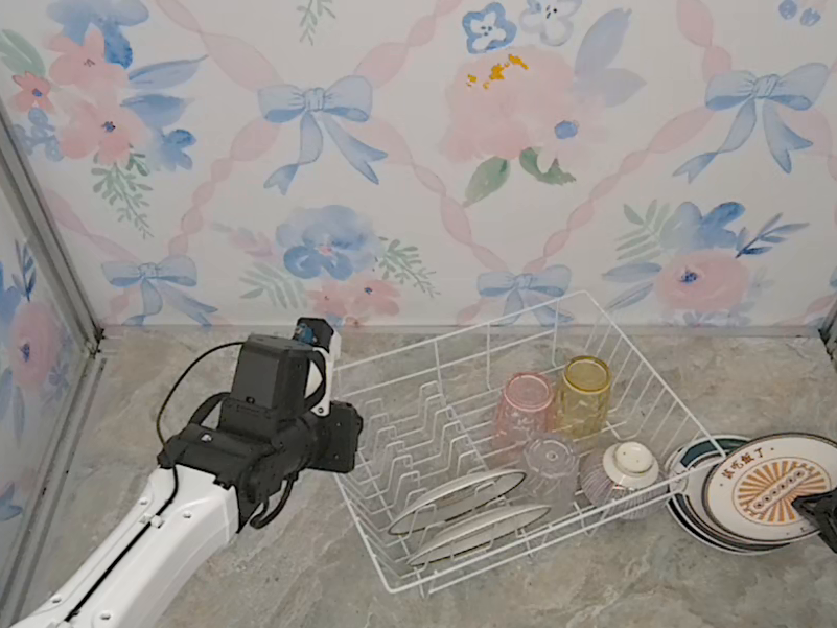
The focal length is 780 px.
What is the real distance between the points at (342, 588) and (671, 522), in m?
0.43
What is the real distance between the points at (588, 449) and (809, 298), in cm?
47.5
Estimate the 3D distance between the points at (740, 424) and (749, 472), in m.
0.15
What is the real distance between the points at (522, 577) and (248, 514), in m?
0.47
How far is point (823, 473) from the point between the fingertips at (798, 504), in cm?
5.0
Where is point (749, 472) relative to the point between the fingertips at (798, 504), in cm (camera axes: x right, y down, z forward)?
-3.0, -3.2, 6.6
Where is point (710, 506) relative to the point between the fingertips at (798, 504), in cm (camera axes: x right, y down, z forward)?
-9.0, 0.8, 4.3
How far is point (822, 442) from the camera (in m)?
0.96
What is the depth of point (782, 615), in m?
0.94
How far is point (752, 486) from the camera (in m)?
0.97
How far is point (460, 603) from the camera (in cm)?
94.6
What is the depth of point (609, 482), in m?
0.98
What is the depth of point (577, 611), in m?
0.94
